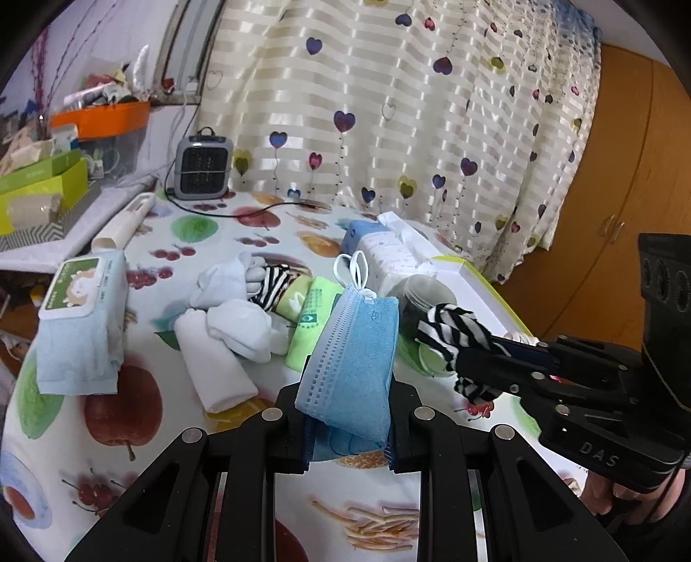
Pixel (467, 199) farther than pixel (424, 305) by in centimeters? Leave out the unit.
56.2
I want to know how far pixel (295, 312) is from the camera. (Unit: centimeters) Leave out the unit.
27.5
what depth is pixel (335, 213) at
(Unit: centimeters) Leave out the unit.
58.8
